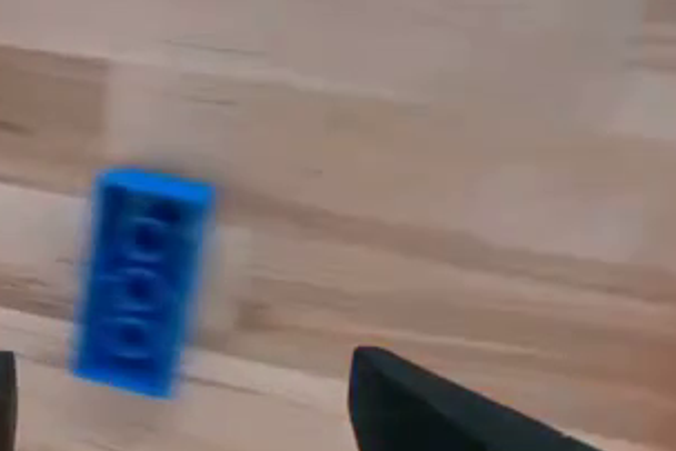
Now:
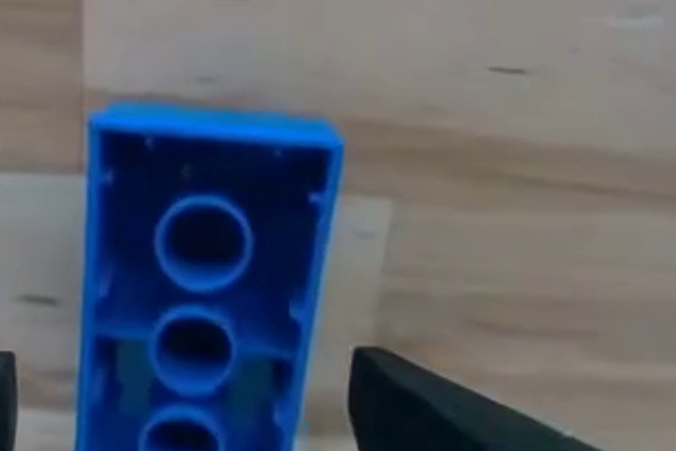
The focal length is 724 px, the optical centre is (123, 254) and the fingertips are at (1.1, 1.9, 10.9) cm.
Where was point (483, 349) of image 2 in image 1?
[291, 310]
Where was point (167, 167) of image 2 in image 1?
[133, 202]
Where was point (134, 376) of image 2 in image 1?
[106, 300]
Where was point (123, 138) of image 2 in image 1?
[115, 187]
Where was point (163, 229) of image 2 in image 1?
[125, 231]
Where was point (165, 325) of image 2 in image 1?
[121, 275]
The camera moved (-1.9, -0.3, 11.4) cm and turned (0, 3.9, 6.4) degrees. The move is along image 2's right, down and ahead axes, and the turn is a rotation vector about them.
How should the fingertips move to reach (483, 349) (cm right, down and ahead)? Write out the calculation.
In image 1: (291, 310)
Lens distortion: small
Without the rotation = (291, 310) rotated by (0, -3.9, -6.4) degrees = (245, 293)
Shift in x = 245 - 483 = -238 px
Pixels from centre = 245 - 123 = 122 px
Depth = (focal length * move right - pixels from centre * move ahead) / shift = (724 * (-1.9) - 122 * 11.4) / (-238) = (-1375.6 - 1390.8) / (-238) = -2766.4 / (-238) = 11.6 cm
Right of the camera = (x - centre x) * depth / focal length = (483 - 123) * 11.6 / 724 = 5.8 cm
Down from the camera = (y - centre y) * depth / focal length = (349 - 254) * 11.6 / 724 = 1.5 cm
Offset = (right, down, depth) - fingertips = (5.8, 1.5, 11.6) - (1.1, 1.9, 10.9) = (4.7, -0.4, 0.7) cm
Is that point where the fingertips would close? maybe
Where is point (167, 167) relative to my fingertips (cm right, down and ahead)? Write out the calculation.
In image 1: (133, 202)
Lens distortion: small
Without the rotation = (133, 202) rotated by (0, -3.9, -6.4) degrees = (78, 204)
Shift in x = 78 - 167 = -89 px
Pixels from centre = 78 - 123 = -45 px
Depth = (focal length * move right - pixels from centre * move ahead) / shift = (724 * (-1.9) - (-45) * 11.4) / (-89) = (-1375.6 - (-513)) / (-89) = -862.6 / (-89) = 9.7 cm
Right of the camera = (x - centre x) * depth / focal length = (167 - 123) * 9.7 / 724 = 0.6 cm
Down from the camera = (y - centre y) * depth / focal length = (167 - 254) * 9.7 / 724 = -1.2 cm
Offset = (right, down, depth) - fingertips = (0.6, -1.2, 9.7) - (1.1, 1.9, 10.9) = (-0.5, -3.1, -1.2) cm
Is that point where the fingertips would close? no
